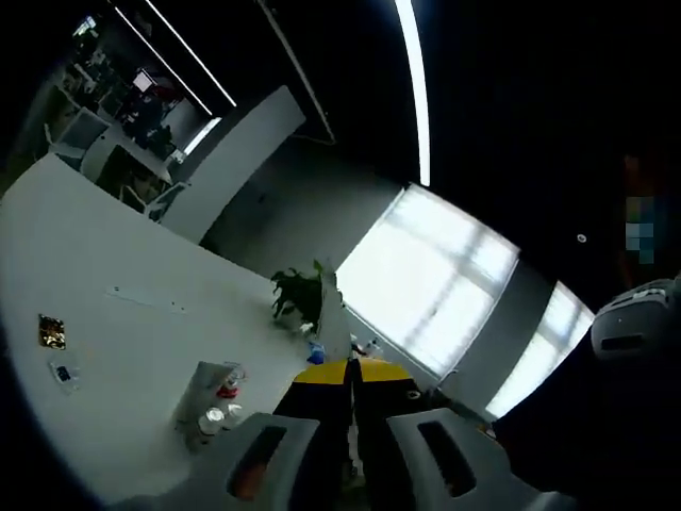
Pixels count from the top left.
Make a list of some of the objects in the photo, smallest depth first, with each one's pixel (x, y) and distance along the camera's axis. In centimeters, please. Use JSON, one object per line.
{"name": "white bottle", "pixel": [233, 414], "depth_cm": 23.6}
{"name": "green potted plant", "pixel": [298, 302], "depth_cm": 103.7}

